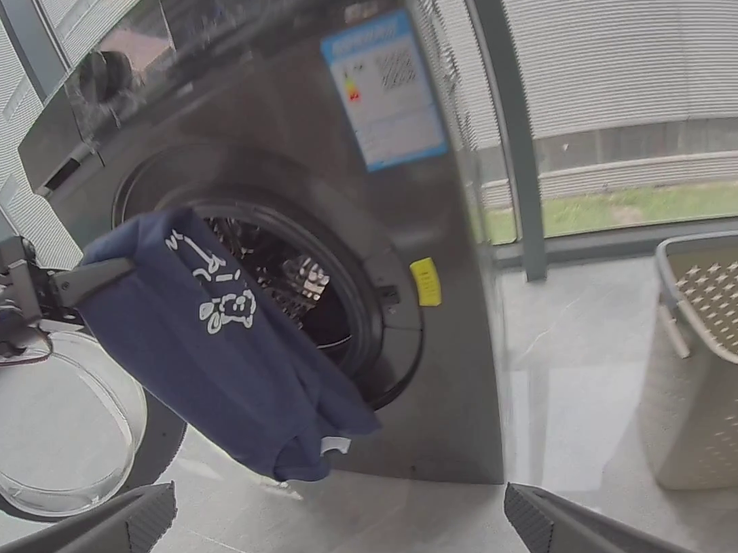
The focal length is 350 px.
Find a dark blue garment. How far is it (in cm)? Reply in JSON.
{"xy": [187, 323], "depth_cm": 28.9}
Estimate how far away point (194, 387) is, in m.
0.308
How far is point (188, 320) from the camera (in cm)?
28.9
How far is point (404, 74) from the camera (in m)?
0.222
